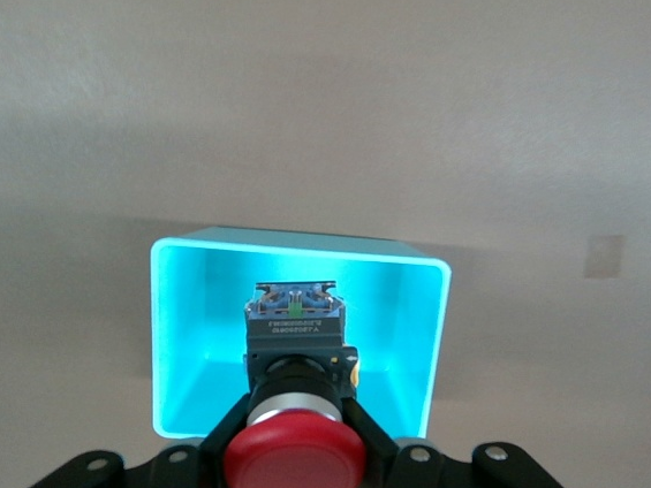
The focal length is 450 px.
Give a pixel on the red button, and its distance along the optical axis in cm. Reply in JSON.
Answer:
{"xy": [297, 456], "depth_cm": 11.1}

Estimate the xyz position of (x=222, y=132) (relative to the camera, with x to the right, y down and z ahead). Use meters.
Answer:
(-0.061, -0.067, 0.269)

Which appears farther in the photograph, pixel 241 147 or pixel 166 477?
pixel 241 147

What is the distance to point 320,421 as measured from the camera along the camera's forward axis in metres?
0.11

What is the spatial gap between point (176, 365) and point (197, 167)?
11.7cm

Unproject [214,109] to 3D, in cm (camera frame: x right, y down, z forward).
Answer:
(-6.6, -8.0, 26.6)

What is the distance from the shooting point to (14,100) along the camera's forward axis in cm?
26.2

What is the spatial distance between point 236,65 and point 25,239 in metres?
0.17

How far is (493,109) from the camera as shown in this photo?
26.8 centimetres

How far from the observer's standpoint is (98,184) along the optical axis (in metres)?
0.27

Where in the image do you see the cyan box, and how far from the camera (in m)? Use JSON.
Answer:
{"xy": [176, 335], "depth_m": 0.244}

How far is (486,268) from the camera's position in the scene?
291 millimetres

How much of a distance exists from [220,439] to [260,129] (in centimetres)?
19.0

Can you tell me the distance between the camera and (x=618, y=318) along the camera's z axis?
0.30 m

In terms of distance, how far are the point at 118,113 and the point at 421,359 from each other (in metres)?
0.23

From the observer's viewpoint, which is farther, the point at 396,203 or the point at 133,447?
the point at 133,447

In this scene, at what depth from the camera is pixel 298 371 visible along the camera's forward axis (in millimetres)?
136

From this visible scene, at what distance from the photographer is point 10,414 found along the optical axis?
1.010 ft

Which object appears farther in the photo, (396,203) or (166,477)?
(396,203)
